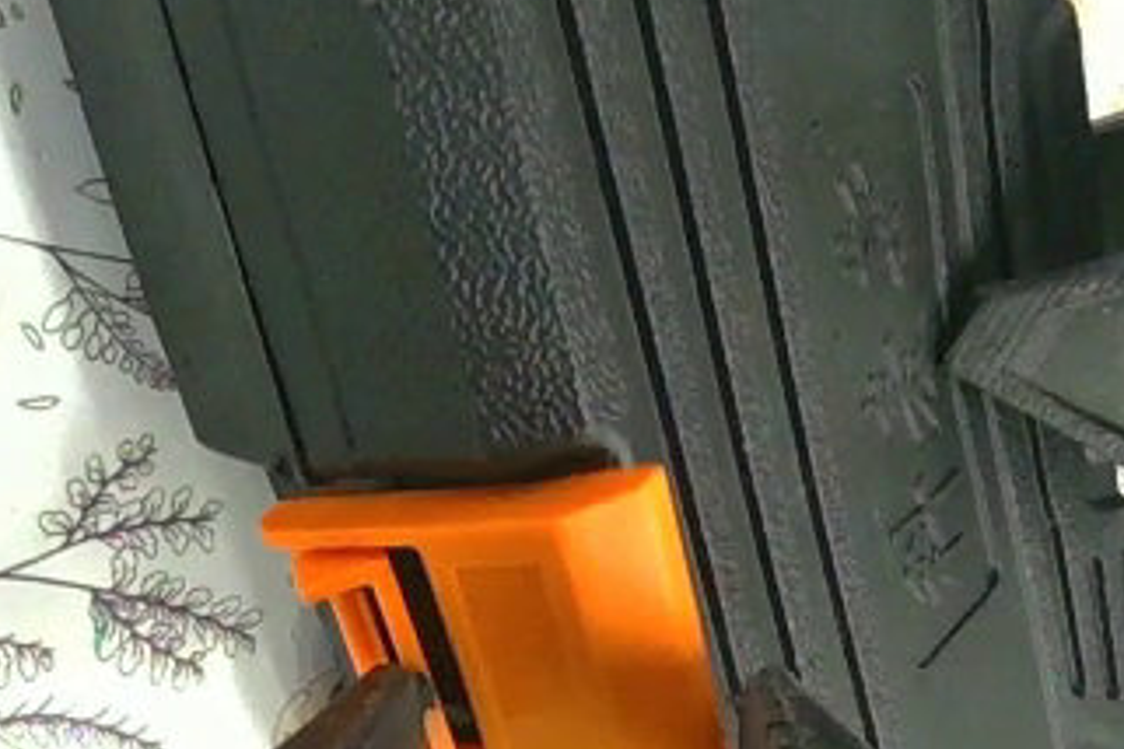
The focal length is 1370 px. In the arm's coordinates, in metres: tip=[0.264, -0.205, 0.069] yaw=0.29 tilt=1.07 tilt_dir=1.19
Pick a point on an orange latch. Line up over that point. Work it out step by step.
Orange latch: at (540, 600)
Where the gripper would land: (572, 691)
Gap right in the picture ≈ -0.010 m
Gap up in the picture ≈ 0.012 m
Picture right, in the arm's axes = (cos(yaw), sin(yaw)) = (cos(0.29), sin(0.29)) = (0.958, 0.286)
Picture up, in the arm's axes = (-sin(yaw), cos(yaw)) = (-0.286, 0.958)
Move = gap right × picture right + gap up × picture up = -0.010 × (0.958, 0.286) + 0.012 × (-0.286, 0.958) = (-0.013, 0.009) m
New position = tip + move = (0.264, -0.205) + (-0.013, 0.009) = (0.251, -0.196) m
Length of the move = √((-0.013)² + 0.009²) = 0.016 m
Lined up before the move (within 0.02 m)? 0.016 < 0.02, so yes
